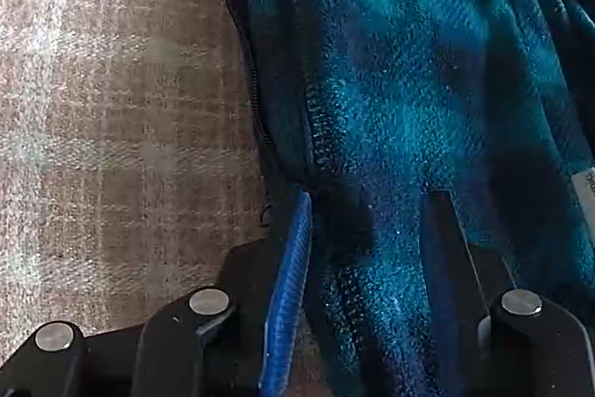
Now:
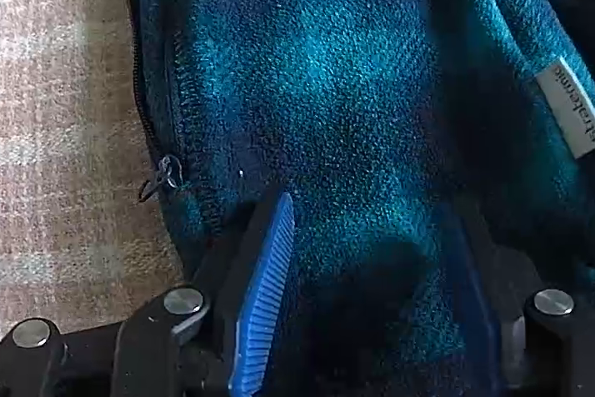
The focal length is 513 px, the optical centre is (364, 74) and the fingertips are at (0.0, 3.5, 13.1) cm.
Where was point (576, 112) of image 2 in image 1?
out of view
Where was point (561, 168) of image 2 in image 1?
[584, 254]
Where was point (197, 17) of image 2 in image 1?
[330, 56]
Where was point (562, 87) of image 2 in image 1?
[591, 191]
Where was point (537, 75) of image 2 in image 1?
[572, 177]
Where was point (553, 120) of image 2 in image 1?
[582, 215]
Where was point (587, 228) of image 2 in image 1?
out of view
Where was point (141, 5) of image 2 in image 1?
[253, 32]
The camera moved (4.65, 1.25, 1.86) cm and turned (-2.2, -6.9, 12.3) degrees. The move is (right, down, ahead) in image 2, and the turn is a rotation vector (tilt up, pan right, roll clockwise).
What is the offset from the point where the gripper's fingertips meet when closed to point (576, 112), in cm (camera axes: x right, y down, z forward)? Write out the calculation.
Same point in image 1: out of view, so can't triangulate
Depth by eye ≈ 13.1 cm
Right of the camera ≈ 5.8 cm
Down from the camera ≈ 1.0 cm
Offset = (right, down, depth) - fingertips = (5.8, 1.0, 13.1) - (0.0, 3.5, 13.1) = (5.8, -2.5, 0.0) cm
Would the fingertips close on that exact spot? no
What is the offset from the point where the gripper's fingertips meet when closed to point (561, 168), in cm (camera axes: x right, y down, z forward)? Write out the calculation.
Same point in image 1: (584, 254)
Lens distortion: too large to triangulate
Depth by eye ≈ 12.7 cm
Right of the camera ≈ 5.2 cm
Down from the camera ≈ 2.5 cm
Offset = (right, down, depth) - fingertips = (5.2, 2.5, 12.7) - (0.0, 3.5, 13.1) = (5.2, -1.0, -0.4) cm
Would the fingertips close on that exact spot? no
